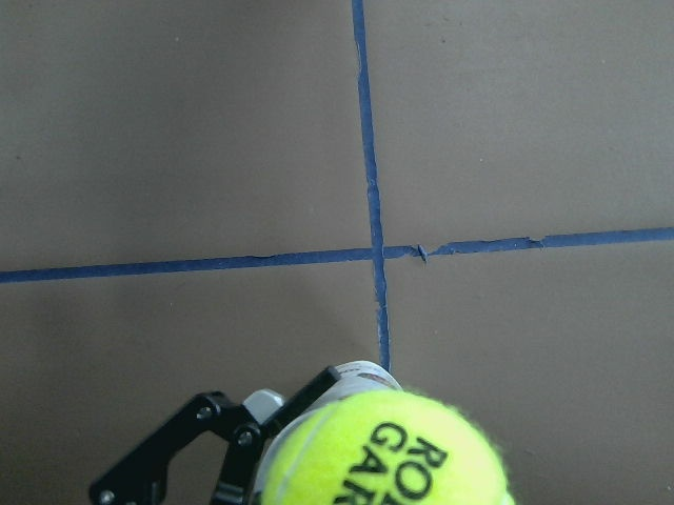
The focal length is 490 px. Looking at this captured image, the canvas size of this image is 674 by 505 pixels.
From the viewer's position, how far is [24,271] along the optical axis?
42.4cm

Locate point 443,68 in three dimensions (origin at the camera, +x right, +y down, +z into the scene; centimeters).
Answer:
(9.1, -15.8, 42.1)

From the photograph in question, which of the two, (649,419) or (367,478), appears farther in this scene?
(649,419)

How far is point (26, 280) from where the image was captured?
0.42 metres

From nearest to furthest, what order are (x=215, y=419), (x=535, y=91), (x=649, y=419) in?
(x=215, y=419), (x=649, y=419), (x=535, y=91)

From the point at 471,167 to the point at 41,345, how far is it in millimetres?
393

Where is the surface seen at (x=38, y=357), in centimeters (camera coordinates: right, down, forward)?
(-25.4, 9.0, 41.2)

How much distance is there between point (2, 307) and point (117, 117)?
193 mm

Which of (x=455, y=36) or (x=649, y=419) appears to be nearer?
(x=649, y=419)

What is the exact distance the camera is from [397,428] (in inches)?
5.39

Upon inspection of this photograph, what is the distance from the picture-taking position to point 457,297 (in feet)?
1.29

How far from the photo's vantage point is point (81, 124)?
43.7 centimetres

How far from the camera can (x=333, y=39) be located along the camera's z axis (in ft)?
1.42

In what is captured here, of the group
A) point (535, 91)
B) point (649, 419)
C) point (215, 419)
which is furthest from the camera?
point (535, 91)

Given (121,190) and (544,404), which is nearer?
(544,404)

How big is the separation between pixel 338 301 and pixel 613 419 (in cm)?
23.1

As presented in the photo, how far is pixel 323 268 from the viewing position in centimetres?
40.5

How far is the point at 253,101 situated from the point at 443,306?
241 millimetres

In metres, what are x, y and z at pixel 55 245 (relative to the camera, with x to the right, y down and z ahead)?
(-0.247, -0.005, 0.424)

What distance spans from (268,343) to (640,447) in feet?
0.98

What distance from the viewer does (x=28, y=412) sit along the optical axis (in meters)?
0.41

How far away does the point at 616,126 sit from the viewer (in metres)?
0.41

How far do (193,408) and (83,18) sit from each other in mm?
417
